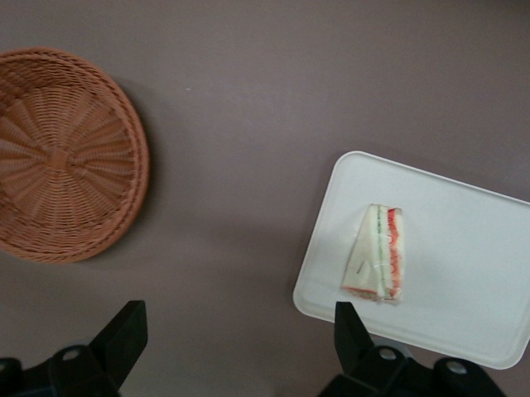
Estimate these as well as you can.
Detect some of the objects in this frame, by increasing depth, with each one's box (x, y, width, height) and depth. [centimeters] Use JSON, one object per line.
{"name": "wrapped sandwich", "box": [342, 204, 62, 98], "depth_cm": 41.9}
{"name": "brown wicker basket", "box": [0, 48, 148, 215], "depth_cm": 47.3}
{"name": "white plastic tray", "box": [293, 151, 237, 218], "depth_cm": 49.7}

